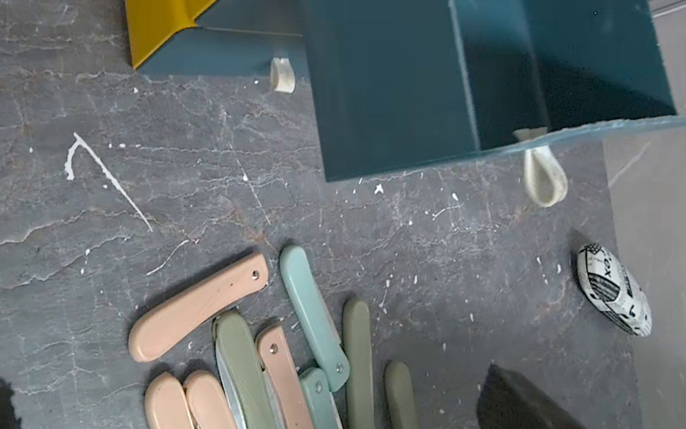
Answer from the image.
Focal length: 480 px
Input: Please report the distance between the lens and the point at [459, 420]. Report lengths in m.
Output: 0.47 meters.
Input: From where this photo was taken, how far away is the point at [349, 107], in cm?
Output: 16 centimeters.
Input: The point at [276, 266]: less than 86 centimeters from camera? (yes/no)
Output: Yes.
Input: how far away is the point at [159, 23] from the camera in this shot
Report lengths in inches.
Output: 9 inches.
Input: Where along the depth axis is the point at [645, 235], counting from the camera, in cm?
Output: 81 centimeters.
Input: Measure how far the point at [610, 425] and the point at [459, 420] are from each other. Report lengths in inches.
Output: 11 inches.
